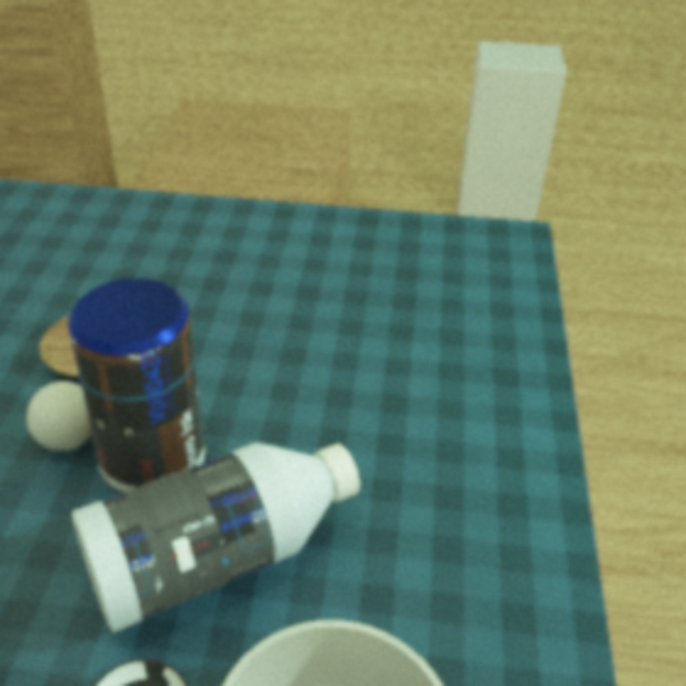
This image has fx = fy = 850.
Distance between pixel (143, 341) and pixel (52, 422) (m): 0.115
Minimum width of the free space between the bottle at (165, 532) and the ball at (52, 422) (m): 0.075
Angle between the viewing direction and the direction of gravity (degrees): 49
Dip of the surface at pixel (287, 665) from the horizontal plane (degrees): 82
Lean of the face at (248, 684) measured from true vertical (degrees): 7
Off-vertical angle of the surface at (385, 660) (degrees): 6
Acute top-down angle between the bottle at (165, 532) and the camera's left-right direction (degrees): 29
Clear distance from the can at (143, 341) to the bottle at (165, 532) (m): 0.022
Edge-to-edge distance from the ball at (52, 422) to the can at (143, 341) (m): 0.005
